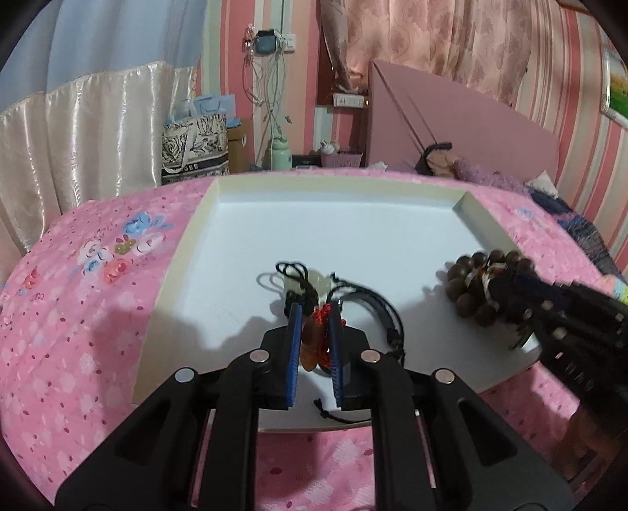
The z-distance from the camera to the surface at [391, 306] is 7in.
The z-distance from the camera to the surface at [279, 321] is 6in.
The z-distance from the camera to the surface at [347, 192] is 11in.
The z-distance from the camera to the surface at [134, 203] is 10in.
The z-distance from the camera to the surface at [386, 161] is 42in.
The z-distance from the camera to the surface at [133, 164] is 18in.
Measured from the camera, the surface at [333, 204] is 11in away.
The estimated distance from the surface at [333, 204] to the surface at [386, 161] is 37in.
